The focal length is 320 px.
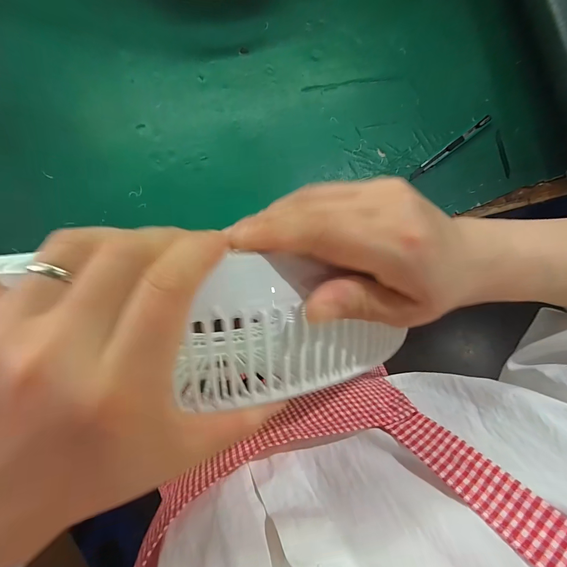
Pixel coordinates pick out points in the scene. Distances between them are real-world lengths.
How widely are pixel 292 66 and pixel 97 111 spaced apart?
0.299m

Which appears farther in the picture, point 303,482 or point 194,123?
point 194,123

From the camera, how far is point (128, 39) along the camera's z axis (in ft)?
1.613

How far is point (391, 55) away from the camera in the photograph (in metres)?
0.515

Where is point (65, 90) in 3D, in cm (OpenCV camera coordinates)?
(-31.3, -27.7, 46.4)

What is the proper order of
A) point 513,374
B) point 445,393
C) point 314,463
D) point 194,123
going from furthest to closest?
point 194,123
point 513,374
point 445,393
point 314,463

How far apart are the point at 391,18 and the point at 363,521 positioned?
26.82 inches

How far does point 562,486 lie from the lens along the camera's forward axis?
0.156 m

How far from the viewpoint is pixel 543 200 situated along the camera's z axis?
540 millimetres

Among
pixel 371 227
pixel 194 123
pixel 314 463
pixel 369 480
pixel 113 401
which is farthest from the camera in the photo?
pixel 194 123

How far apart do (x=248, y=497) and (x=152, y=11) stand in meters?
0.653

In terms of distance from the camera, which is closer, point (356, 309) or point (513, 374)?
point (356, 309)

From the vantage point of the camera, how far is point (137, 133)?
1.558 ft

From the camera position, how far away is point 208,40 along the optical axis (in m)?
0.502

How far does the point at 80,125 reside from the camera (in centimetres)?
46.5

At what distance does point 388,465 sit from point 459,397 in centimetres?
7.0

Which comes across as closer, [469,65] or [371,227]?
[371,227]

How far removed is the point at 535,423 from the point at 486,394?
29 mm

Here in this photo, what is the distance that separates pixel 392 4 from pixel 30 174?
2.078ft

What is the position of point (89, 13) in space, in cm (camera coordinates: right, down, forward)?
(-28.8, -40.1, 48.1)

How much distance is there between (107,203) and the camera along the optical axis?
0.468 meters

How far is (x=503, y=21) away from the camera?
510mm

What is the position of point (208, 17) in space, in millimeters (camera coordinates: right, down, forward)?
(-117, -416, 506)
